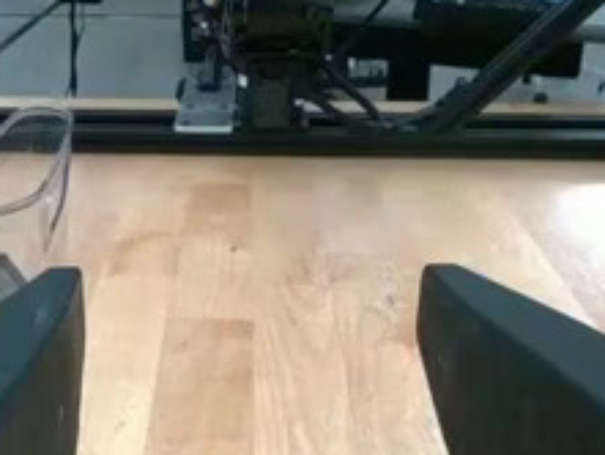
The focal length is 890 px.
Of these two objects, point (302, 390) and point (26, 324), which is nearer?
point (26, 324)

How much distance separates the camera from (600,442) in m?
0.075

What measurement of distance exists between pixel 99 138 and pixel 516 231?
1.148ft

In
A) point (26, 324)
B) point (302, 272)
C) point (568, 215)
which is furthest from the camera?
point (568, 215)

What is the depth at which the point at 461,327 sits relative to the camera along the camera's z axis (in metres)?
0.098

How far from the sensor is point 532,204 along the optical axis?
0.680 m

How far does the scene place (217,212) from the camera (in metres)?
0.644

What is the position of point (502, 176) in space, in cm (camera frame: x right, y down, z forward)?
(15.5, -4.2, 73.5)

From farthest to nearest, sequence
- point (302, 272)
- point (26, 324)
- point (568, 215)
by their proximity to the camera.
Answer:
1. point (568, 215)
2. point (302, 272)
3. point (26, 324)

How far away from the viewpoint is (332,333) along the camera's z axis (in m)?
0.495

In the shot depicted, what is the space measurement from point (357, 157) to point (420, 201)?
0.105 m

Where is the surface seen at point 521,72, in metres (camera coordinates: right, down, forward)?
(0.175, -0.127, 0.748)

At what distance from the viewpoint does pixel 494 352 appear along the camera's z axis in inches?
3.58

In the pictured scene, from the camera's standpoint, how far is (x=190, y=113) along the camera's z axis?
785mm

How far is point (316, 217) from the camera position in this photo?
0.640 metres

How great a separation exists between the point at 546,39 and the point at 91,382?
480 mm

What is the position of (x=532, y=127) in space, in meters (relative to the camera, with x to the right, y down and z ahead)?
(0.194, -0.088, 0.797)

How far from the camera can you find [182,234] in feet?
1.985

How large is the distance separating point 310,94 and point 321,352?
341mm

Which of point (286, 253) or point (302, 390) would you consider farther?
point (286, 253)

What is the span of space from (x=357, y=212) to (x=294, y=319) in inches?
6.58
